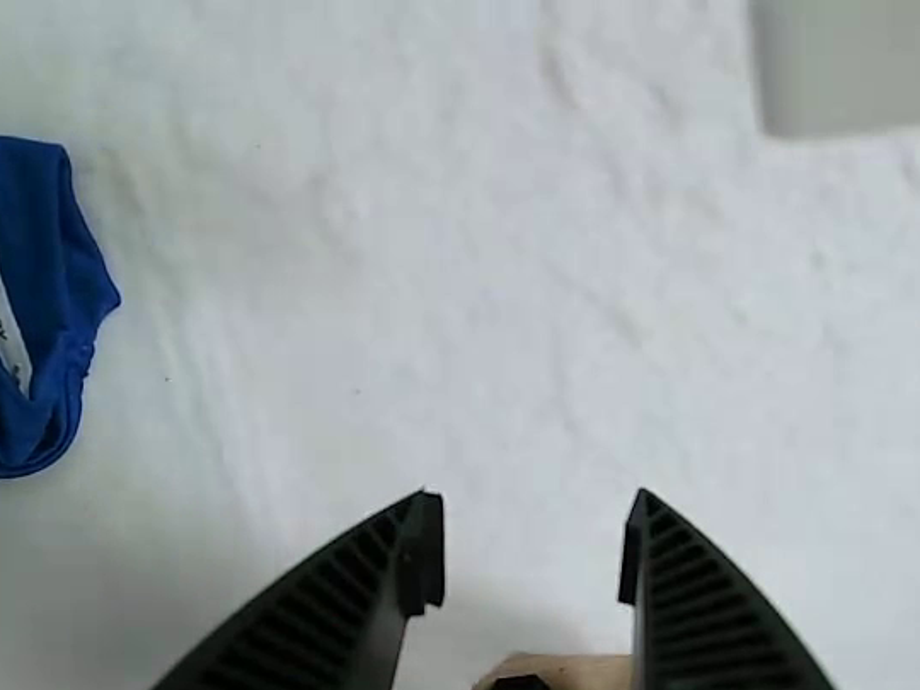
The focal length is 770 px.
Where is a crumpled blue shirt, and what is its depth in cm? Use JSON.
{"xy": [11, 307], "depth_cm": 19.7}
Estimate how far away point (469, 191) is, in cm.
19.8
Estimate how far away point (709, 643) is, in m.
0.093
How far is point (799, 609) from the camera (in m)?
0.247
